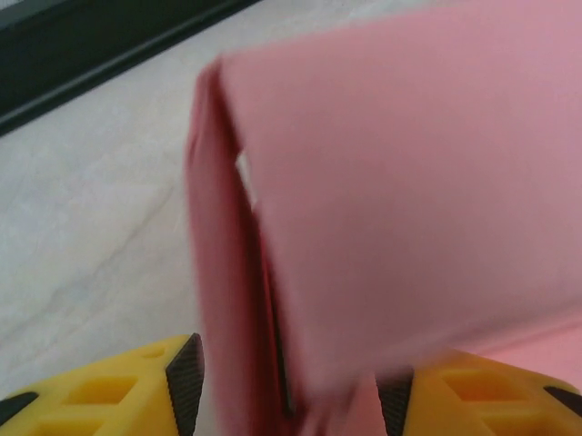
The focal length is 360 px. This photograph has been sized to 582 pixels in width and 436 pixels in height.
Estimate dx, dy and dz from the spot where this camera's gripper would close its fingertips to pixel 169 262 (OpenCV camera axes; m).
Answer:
(-0.046, -0.018, 0.047)

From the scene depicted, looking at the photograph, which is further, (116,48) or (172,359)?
(116,48)

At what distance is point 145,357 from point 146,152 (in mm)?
114

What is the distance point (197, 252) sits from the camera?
5.54 inches

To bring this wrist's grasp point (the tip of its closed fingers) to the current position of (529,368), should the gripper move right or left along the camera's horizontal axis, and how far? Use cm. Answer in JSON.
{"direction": "right", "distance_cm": 7.8}

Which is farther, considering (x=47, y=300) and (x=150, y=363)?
(x=47, y=300)

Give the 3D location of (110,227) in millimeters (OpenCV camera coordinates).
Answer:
(-74, 4, 149)

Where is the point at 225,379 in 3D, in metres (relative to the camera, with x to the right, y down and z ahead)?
(-0.020, 0.053, 0.118)

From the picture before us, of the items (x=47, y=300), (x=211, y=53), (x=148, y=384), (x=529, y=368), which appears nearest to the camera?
(x=148, y=384)

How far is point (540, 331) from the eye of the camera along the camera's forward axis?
11.9cm

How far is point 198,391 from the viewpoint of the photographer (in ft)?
0.295

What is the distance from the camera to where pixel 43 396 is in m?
0.061

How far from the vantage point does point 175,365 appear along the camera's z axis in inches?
2.89

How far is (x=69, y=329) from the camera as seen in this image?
131 millimetres

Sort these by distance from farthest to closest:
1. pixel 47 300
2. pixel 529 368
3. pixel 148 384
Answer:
pixel 47 300, pixel 529 368, pixel 148 384

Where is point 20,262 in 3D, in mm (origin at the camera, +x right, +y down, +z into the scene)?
(-109, 18, 145)

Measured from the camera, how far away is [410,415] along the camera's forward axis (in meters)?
0.070

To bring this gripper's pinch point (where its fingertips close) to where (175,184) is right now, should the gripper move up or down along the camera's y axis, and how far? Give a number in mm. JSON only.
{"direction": "up", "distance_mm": 50}

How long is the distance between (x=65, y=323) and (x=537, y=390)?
0.145 meters

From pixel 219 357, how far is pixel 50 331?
0.066 m

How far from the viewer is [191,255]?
14.1cm

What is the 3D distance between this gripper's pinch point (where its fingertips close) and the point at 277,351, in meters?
0.033

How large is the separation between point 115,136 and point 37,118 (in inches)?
1.85

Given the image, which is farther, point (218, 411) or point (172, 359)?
point (218, 411)

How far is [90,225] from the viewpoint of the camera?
0.494ft

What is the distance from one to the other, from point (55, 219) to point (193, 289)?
7.2 centimetres

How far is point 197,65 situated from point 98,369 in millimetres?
163
